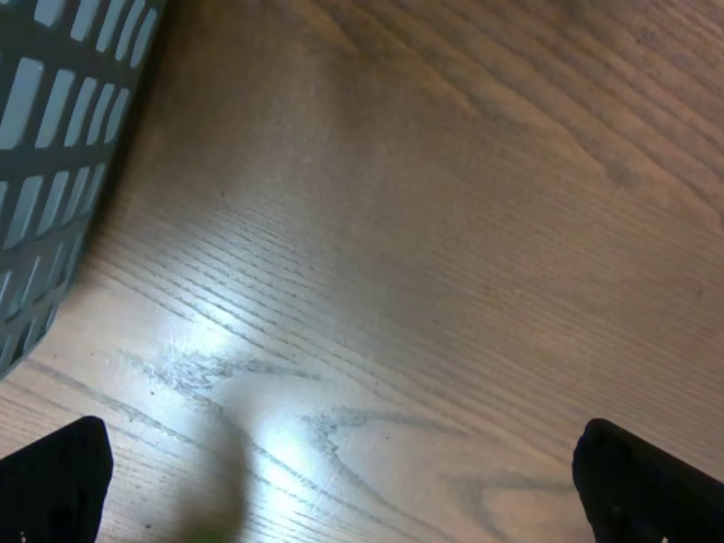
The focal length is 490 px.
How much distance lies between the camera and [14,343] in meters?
0.212

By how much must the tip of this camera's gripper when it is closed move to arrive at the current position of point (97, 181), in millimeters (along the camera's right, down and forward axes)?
(-125, -78, 140)

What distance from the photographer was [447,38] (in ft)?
0.891

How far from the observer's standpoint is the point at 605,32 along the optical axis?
0.278 metres

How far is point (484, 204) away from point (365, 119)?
0.282 ft

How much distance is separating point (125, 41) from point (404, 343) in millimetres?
219

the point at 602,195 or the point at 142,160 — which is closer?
the point at 142,160

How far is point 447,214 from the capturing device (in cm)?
29.4

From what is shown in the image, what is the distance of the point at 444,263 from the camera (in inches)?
11.82

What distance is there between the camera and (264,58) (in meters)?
0.266

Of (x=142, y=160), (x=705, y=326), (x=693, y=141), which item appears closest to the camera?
(x=142, y=160)

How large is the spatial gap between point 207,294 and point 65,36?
17.4 centimetres

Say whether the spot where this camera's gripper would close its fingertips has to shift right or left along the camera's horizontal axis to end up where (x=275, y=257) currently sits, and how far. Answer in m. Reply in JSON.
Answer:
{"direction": "left", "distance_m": 0.047}

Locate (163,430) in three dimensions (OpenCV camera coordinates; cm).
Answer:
(-12.9, 10.3, 31.1)

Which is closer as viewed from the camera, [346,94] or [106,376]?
[346,94]

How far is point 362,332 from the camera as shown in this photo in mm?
306

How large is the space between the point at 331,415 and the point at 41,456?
252 mm

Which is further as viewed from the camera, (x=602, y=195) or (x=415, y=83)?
(x=602, y=195)

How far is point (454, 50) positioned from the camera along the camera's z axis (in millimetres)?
273

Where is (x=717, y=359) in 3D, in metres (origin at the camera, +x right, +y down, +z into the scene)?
(0.234, 0.058, 0.330)

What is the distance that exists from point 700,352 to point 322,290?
0.825 feet

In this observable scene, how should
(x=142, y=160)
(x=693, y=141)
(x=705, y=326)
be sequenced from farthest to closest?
(x=705, y=326), (x=693, y=141), (x=142, y=160)

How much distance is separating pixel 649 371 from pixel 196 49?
1.123ft

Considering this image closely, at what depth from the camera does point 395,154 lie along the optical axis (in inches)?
11.16

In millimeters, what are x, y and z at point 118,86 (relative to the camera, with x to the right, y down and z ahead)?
(-105, -79, 204)

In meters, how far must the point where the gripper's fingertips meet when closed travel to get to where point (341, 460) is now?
0.249

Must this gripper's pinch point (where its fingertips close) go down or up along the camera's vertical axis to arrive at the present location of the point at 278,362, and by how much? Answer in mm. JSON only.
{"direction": "down", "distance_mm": 24}
